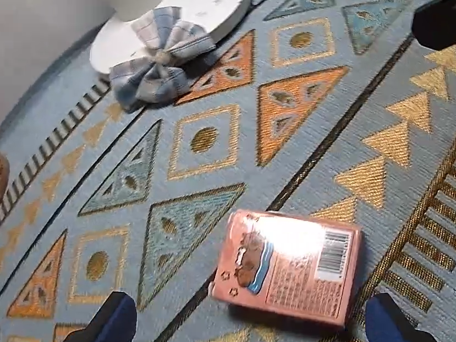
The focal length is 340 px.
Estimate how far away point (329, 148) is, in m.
0.17
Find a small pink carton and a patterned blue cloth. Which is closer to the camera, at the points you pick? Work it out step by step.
Small pink carton: pixel (292, 266), depth ≈ 13.3 cm
Patterned blue cloth: pixel (154, 77), depth ≈ 21.9 cm
Compare the depths: 13.3 < 21.9
Closer: small pink carton
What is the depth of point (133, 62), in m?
0.22
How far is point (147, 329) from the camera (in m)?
0.16
